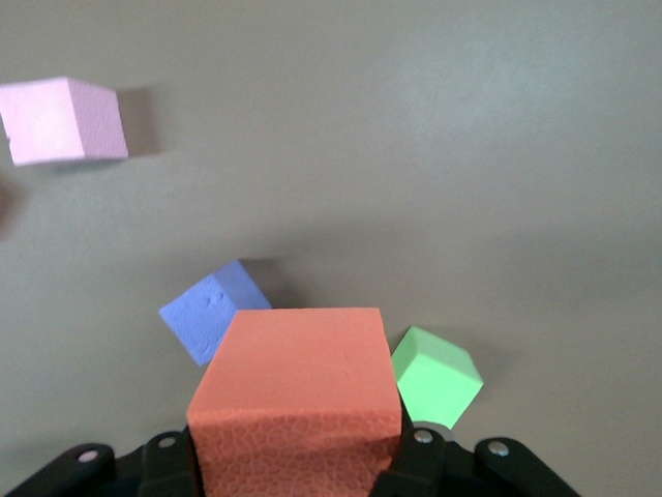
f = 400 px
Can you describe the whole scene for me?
Several colored blocks sit on a smooth grey surface. A large-looking orange-red block is between the black gripper fingers at the bottom, with a blue block and a green block partly behind it. A light pink block sits apart from the others at the upper left.
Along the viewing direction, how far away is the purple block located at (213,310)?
32.6 cm
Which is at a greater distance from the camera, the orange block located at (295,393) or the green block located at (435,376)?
the green block
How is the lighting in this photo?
The lighting is soft and a bit dim, with gentle shadows beside the blocks.
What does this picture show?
A black gripper is at an orange-red block, with blue, green and pink blocks resting on a plain grey surface around it.
